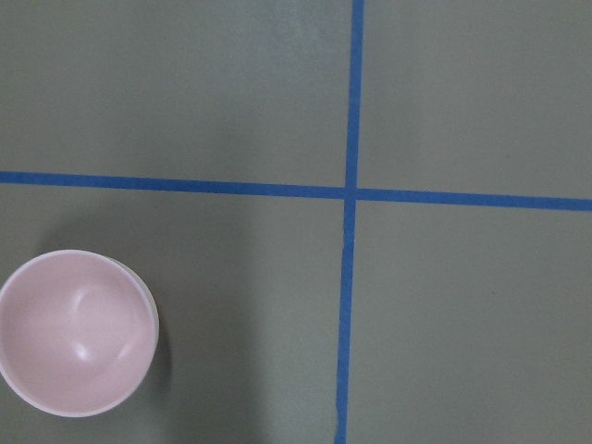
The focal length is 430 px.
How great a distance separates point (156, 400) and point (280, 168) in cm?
22.8

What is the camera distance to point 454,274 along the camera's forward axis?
36.9 cm

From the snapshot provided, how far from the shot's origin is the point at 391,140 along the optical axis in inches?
14.42

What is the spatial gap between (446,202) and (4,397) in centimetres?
42.0

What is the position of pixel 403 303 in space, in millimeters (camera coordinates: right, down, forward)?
(93, 72, 369)

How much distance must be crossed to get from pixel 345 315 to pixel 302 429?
0.106 m

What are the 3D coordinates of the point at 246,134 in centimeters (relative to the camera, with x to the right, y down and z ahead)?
(-4.3, -7.4, 36.6)

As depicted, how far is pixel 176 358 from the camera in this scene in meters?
0.369

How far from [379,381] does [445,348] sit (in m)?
0.064

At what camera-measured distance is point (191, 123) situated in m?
0.365

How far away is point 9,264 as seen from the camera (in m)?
0.368

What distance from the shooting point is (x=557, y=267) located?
1.211 ft

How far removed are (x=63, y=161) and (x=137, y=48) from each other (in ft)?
0.379

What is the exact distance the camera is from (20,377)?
31.9 centimetres

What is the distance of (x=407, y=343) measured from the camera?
37.0 cm

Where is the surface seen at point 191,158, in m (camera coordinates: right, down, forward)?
(-0.089, -0.053, 0.366)

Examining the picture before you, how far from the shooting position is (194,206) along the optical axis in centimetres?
36.7

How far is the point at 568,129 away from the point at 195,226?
332 millimetres
